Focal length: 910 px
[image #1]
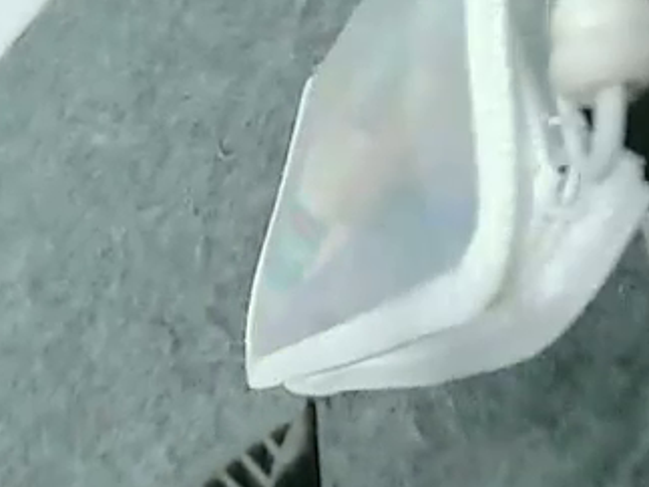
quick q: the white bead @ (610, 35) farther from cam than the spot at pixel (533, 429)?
Nope
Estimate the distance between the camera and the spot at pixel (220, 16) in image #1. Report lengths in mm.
469
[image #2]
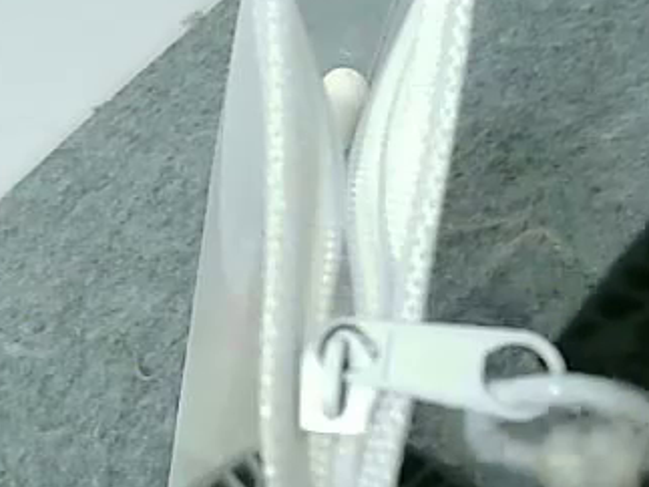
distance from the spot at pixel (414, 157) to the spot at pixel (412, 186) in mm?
3
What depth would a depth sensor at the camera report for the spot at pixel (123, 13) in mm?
525
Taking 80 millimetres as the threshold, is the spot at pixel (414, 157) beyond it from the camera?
Yep
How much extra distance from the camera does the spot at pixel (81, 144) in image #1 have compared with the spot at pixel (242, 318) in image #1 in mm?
106
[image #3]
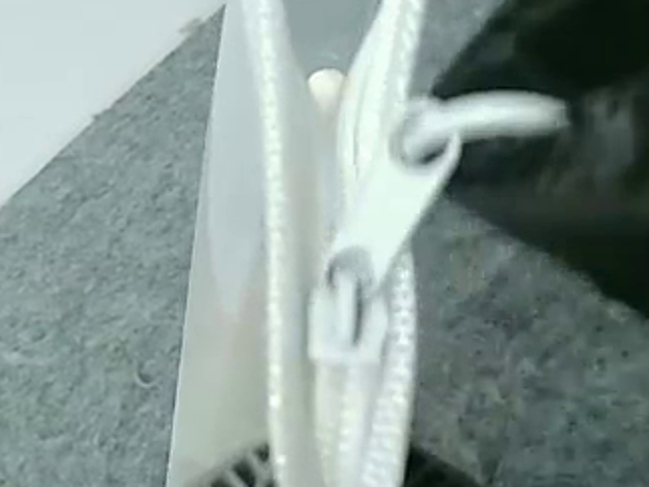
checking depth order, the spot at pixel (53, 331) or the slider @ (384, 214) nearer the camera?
slider @ (384, 214)
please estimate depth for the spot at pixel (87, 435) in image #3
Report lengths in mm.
363
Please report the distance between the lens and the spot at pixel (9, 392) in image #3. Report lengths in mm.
403
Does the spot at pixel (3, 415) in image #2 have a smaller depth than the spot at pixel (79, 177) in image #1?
Yep
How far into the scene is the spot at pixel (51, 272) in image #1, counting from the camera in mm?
449
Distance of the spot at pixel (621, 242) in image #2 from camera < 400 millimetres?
Yep
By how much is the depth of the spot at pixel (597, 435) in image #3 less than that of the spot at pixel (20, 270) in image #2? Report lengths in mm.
236
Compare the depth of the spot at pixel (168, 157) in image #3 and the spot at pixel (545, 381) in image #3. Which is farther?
spot at pixel (168, 157) in image #3
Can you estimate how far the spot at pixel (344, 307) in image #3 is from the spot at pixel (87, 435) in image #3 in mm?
282
